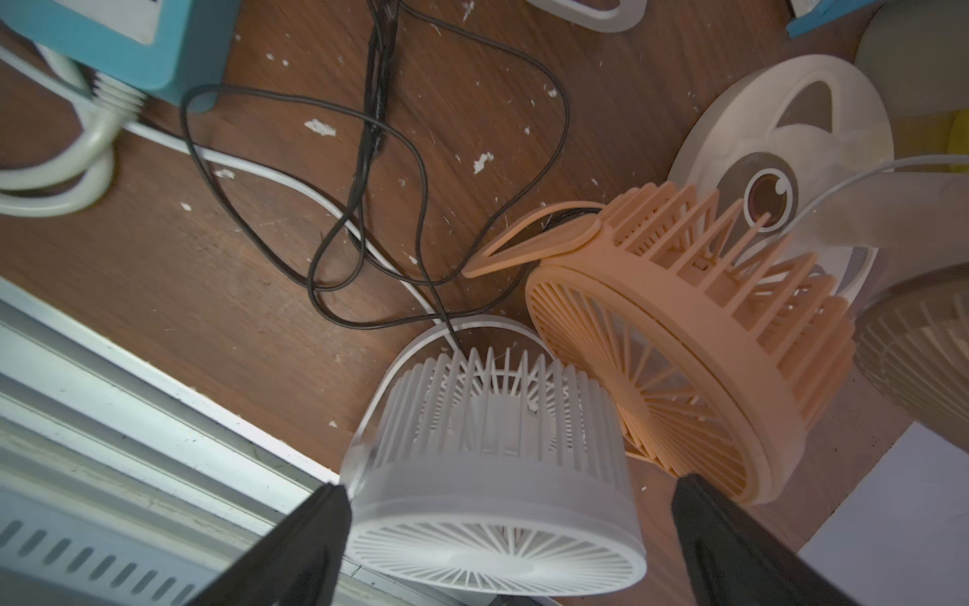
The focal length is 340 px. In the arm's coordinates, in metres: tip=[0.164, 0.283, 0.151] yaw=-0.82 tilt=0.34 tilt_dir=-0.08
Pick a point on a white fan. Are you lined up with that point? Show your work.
White fan: pixel (492, 503)
Going straight down, the gripper lands at: (484, 436)
Gap right in the image ≈ -0.002 m
Gap up in the image ≈ -0.012 m
Image right, in the arm's axes = (cos(yaw), sin(yaw)) = (cos(-0.82), sin(-0.82)) = (0.682, -0.731)
Image up, in the arm's axes = (-sin(yaw), cos(yaw)) = (0.731, 0.682)
Move = gap right * image right + gap up * image up = -0.002 * (0.682, -0.731) + (-0.012) * (0.731, 0.682) = (-0.010, -0.007) m
New position = tip + move = (0.164, 0.283) + (-0.010, -0.007) = (0.154, 0.276) m
Distance to move = sqrt((-0.010)^2 + (-0.007)^2) = 0.012 m
Lined up (within 0.02 m)? 0.012 < 0.02, so yes
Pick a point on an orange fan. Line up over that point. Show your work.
Orange fan: pixel (714, 344)
Going straight down, the gripper lands at: (484, 436)
Gap right in the image ≈ 0.069 m
Gap up in the image ≈ 0.036 m
Image right, in the arm's axes = (cos(yaw), sin(yaw)) = (cos(-0.82), sin(-0.82)) = (0.682, -0.731)
Image up, in the arm's axes = (-sin(yaw), cos(yaw)) = (0.731, 0.682)
Move = gap right * image right + gap up * image up = 0.069 * (0.682, -0.731) + 0.036 * (0.731, 0.682) = (0.073, -0.026) m
New position = tip + move = (0.164, 0.283) + (0.073, -0.026) = (0.237, 0.257) m
Distance to move = sqrt(0.073^2 + (-0.026)^2) = 0.077 m
Lined up before the move (within 0.02 m)? 0.077 >= 0.02, so no
